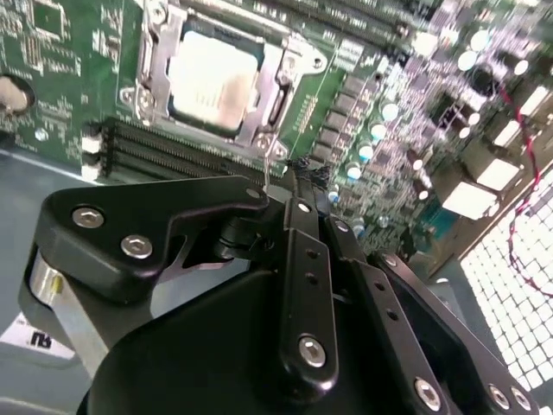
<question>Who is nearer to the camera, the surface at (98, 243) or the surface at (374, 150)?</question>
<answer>surface at (98, 243)</answer>
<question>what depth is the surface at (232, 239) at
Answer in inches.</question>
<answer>4.2</answer>
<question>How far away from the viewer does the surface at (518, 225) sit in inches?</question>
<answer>6.5</answer>
